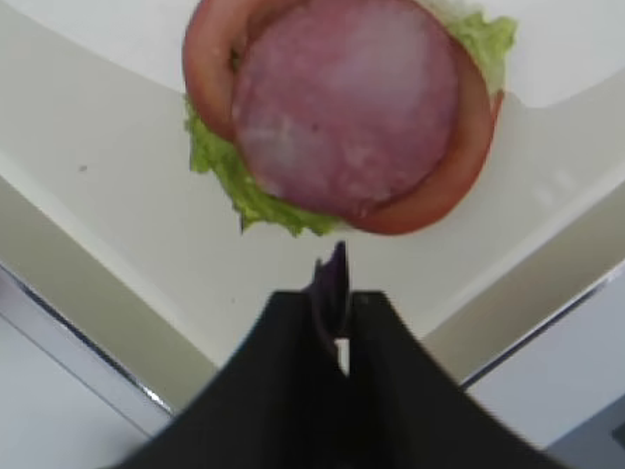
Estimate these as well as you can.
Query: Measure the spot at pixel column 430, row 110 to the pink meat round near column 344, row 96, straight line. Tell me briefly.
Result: approx 2.3 cm
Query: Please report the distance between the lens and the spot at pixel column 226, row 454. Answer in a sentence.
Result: Its depth is about 7.1 cm.
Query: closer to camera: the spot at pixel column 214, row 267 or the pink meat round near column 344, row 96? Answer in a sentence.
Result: The pink meat round near column 344, row 96 is nearer.
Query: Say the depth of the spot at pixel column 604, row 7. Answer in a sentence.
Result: Its depth is about 20.2 cm.
